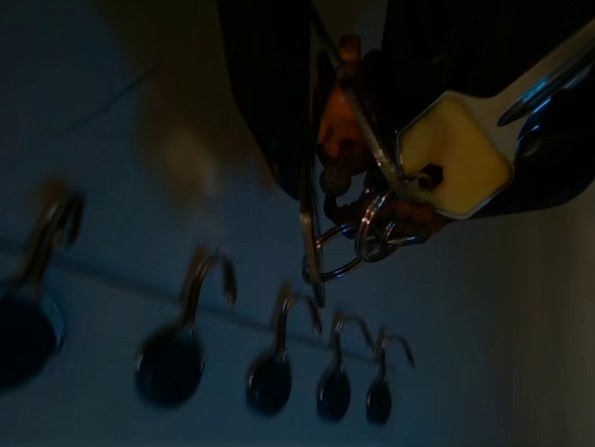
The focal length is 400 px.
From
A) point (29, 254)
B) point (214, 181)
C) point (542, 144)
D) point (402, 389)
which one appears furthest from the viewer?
point (402, 389)

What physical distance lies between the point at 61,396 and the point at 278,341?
78 mm

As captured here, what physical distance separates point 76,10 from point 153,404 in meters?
0.111

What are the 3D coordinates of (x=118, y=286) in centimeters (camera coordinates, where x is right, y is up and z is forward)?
(-5.0, -1.8, 11.1)

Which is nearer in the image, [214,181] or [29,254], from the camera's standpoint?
[29,254]

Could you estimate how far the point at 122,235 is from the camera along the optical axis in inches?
4.47

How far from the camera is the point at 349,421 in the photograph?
0.189m

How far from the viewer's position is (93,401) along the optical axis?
10.4 cm

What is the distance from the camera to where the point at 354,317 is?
0.198m

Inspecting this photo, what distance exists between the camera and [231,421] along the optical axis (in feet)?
0.450

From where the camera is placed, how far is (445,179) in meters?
0.071

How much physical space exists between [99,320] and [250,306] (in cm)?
5.4

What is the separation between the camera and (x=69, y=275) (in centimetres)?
10.2

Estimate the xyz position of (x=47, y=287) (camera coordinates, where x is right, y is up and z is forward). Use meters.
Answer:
(-0.061, -0.016, 0.098)

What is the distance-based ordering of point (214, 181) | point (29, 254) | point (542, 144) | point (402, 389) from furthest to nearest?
point (402, 389) > point (214, 181) > point (29, 254) > point (542, 144)

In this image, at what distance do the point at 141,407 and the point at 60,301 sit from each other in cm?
3.9

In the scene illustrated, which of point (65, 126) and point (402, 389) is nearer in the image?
point (65, 126)

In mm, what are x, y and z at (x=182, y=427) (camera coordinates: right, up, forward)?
(-36, -64, 123)

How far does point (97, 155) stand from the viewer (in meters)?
0.110

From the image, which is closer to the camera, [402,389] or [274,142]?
[274,142]

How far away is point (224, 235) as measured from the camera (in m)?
0.141

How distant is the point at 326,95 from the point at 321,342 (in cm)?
12.6

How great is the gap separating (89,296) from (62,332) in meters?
0.011
